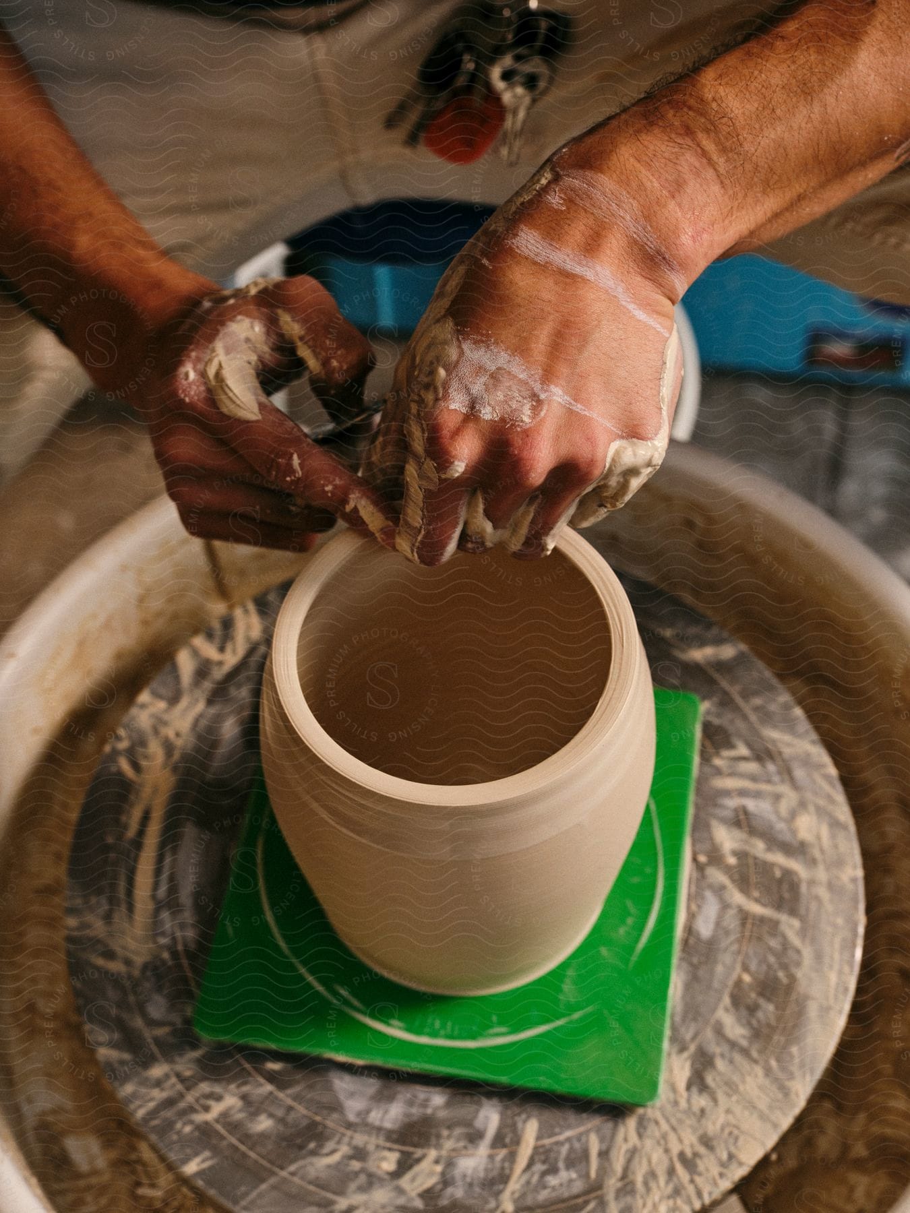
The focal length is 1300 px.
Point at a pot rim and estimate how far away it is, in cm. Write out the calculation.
Location: (458, 791)
Opposite edges: (276, 685), (632, 685)
Apparent size = 632 − 276 = 356 px
Physical size ≈ 11.5 cm
Distance = focal length × physical size / apparent size = 1300 × 11.5 / 356 = 42.0 cm
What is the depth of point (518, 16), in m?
0.535
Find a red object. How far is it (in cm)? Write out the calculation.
Location: (465, 129)
Opposite edges: (430, 151), (501, 106)
Apparent size = √((501 − 430)² + (151 − 106)²) = 84 px
Physical size ≈ 3.7 cm
Distance = focal length × physical size / apparent size = 1300 × 3.7 / 84 = 57.3 cm
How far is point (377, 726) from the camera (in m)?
0.533
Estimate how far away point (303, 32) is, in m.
0.545
